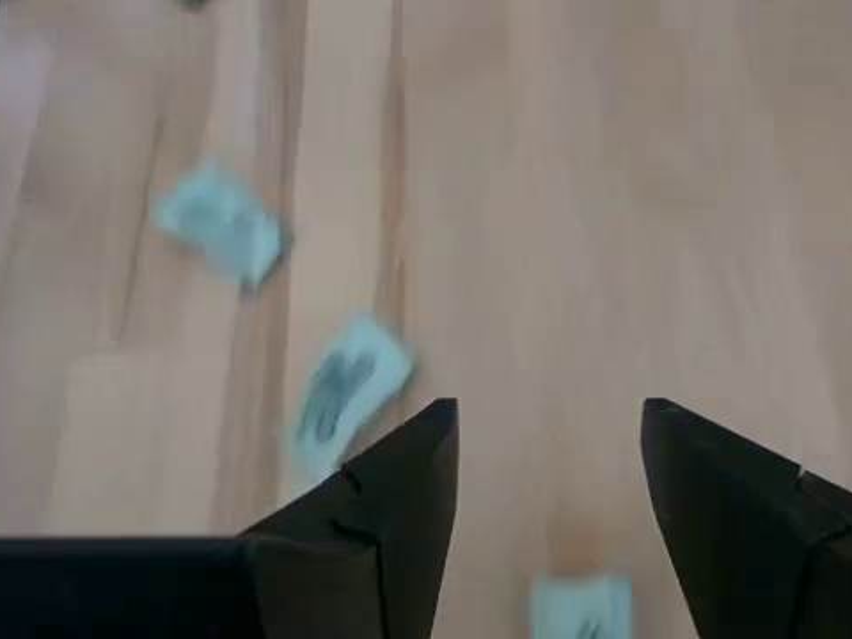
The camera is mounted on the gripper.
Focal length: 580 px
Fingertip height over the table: 8.5 centimetres
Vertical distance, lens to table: 19.5 centimetres
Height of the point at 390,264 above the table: 0.0 centimetres
